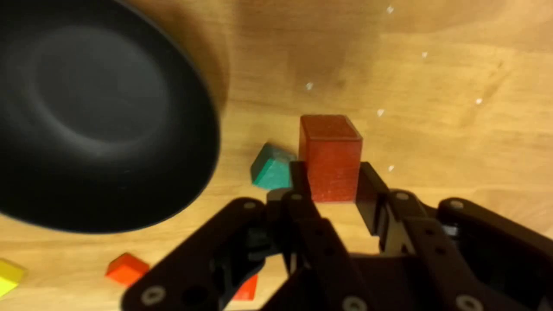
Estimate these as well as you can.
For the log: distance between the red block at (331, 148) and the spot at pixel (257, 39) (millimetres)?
About 120mm
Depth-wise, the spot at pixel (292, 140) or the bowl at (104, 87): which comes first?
The bowl at (104, 87)
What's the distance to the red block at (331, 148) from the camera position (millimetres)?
About 156mm
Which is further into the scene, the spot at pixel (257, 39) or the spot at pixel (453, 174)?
The spot at pixel (453, 174)
